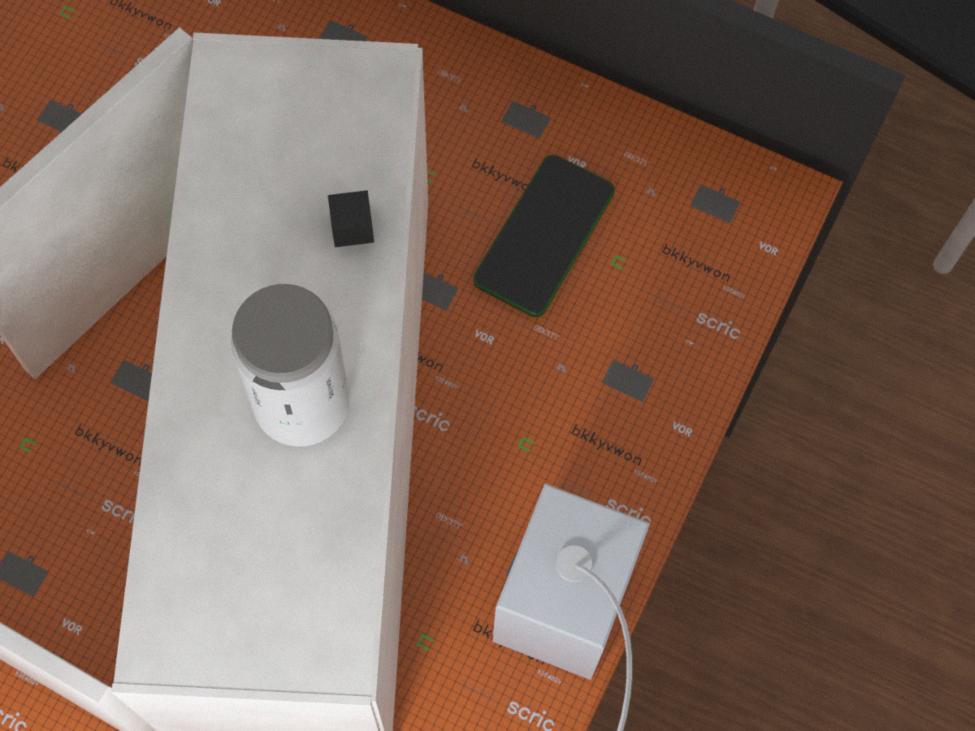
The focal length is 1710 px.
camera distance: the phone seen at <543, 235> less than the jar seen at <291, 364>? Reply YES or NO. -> NO
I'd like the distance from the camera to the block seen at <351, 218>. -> ~1.26 metres
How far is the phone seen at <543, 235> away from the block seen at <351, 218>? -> ~0.36 metres
